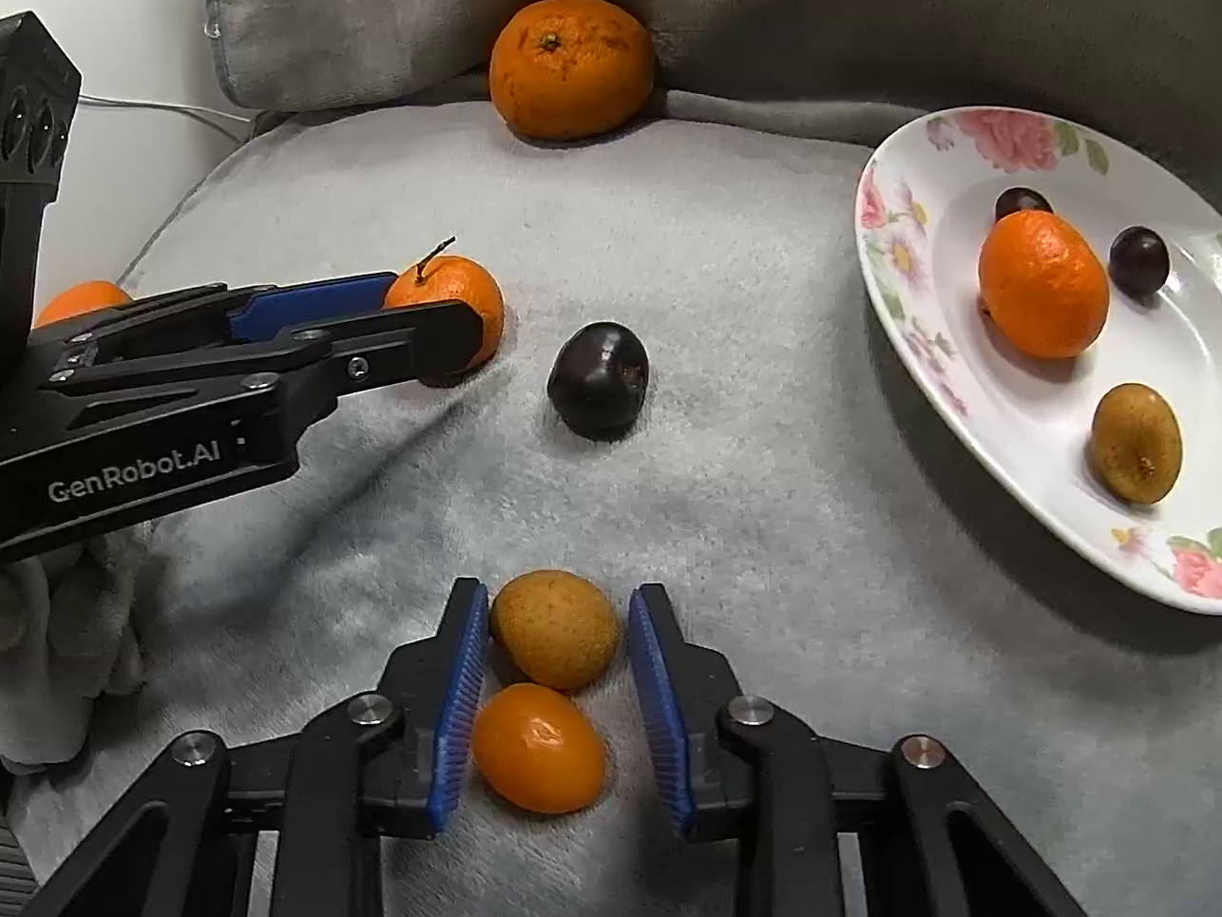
Judged by actual dimensions rather than image size, the smaller of the large orange @ column 571, row 66 and the small tan round fruit @ column 555, row 624 is the small tan round fruit.
Pushing the small tan round fruit @ column 555, row 624 to the large orange @ column 571, row 66 moves it, in depth from the camera, farther
Considering only the image's vertical axis, the way the dark fruit @ column 597, row 384 lies from the small tan round fruit @ column 555, row 624 is up.
The large orange @ column 571, row 66 is the target; the vertical direction the small tan round fruit @ column 555, row 624 needs to travel in the image is up.
